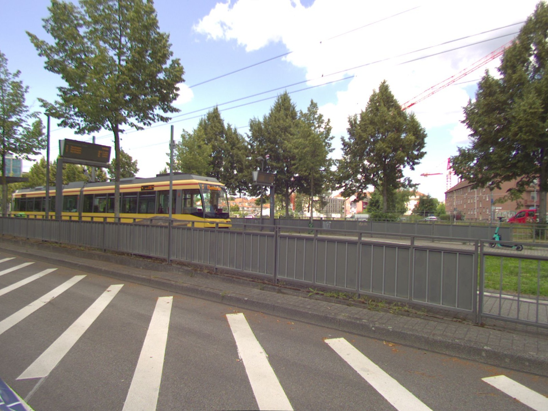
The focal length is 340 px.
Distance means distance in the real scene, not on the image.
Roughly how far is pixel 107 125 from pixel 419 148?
24.4 meters

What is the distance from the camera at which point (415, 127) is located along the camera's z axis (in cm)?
2707

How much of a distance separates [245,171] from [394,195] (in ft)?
53.5

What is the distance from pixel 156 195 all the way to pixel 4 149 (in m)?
7.07

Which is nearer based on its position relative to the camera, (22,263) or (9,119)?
(22,263)

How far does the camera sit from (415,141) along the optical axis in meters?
27.2

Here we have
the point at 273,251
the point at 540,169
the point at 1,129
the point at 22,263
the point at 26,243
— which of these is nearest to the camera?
the point at 273,251

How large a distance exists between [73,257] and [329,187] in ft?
76.2

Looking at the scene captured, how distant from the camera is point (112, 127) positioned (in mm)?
9515

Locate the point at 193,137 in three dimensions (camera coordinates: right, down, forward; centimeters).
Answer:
(-574, -472, 2402)

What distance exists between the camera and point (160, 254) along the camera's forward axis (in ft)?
24.4

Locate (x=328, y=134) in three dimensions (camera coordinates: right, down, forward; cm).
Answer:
(298, -376, 1883)

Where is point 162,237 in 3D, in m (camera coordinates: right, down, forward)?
(-2.46, 0.69, 7.40)

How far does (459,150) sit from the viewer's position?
85.5 feet

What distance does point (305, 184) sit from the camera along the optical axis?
36121 mm

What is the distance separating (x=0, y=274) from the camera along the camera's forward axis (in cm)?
773

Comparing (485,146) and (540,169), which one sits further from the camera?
(485,146)

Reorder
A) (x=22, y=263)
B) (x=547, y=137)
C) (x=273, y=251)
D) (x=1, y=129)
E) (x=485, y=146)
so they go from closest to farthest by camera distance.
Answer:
1. (x=273, y=251)
2. (x=22, y=263)
3. (x=1, y=129)
4. (x=547, y=137)
5. (x=485, y=146)

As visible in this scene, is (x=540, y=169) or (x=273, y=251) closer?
(x=273, y=251)

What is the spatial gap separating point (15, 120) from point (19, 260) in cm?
879

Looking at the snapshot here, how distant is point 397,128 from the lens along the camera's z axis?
1071 inches

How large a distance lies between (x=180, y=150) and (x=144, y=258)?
17991 millimetres

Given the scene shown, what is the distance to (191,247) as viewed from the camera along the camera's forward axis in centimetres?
681
